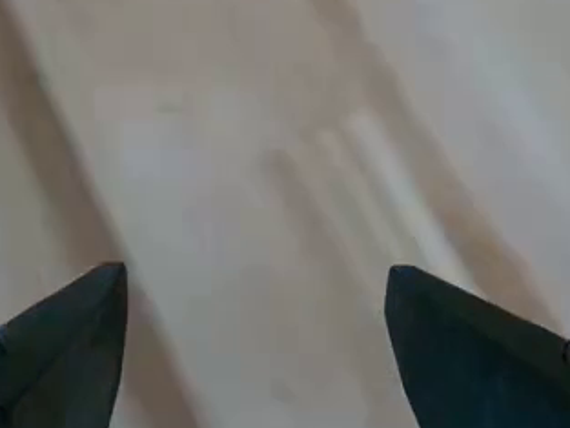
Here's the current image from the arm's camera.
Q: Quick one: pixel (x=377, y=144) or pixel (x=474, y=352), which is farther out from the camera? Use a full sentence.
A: When pixel (x=474, y=352) and pixel (x=377, y=144) are compared by camera distance, the farther is pixel (x=377, y=144).
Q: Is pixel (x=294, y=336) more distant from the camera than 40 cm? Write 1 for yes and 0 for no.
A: 0
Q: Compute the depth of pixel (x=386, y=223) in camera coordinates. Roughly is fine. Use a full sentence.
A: From where the picture was taken, pixel (x=386, y=223) is about 18 cm away.
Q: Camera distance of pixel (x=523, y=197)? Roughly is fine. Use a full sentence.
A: The depth of pixel (x=523, y=197) is 19 cm.
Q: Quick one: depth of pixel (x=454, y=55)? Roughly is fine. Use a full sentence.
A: Relative to the camera, pixel (x=454, y=55) sits at a depth of 19 cm.
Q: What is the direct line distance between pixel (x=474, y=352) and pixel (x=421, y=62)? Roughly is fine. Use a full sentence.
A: From pixel (x=474, y=352) to pixel (x=421, y=62) it is 13 cm.
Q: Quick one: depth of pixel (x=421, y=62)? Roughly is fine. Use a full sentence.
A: The distance between the lens and pixel (x=421, y=62) is 19 cm.
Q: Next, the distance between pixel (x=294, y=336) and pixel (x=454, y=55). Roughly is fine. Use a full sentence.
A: The distance of pixel (x=294, y=336) from pixel (x=454, y=55) is about 10 cm.
